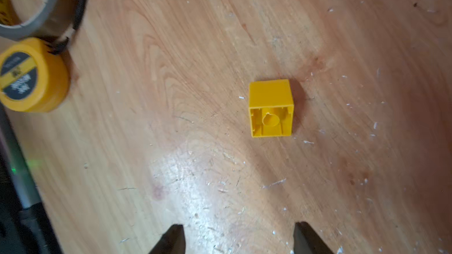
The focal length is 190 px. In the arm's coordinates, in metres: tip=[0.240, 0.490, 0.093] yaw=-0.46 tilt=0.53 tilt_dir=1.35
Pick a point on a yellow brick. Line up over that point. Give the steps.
Yellow brick: pixel (270, 108)
Spot straight below the gripper: (251, 190)
Error right in the picture ~ 0.015 m
Error up in the picture ~ 0.063 m
Picture right, in the arm's axes = (cos(yaw), sin(yaw)) = (cos(-0.46), sin(-0.46)) = (0.896, -0.444)
Picture up, in the arm's axes = (-sin(yaw), cos(yaw)) = (0.444, 0.896)
Move = error right * picture right + error up * picture up = 0.015 * (0.896, -0.444) + 0.063 * (0.444, 0.896) = (0.041, 0.050) m
Target = tip + move = (0.240, 0.490) + (0.041, 0.050) = (0.281, 0.540) m
Length of the move = sqrt(0.041**2 + 0.050**2) = 0.065 m
Lined up to begin with (within 0.02 m)? 0.065 >= 0.02, so no
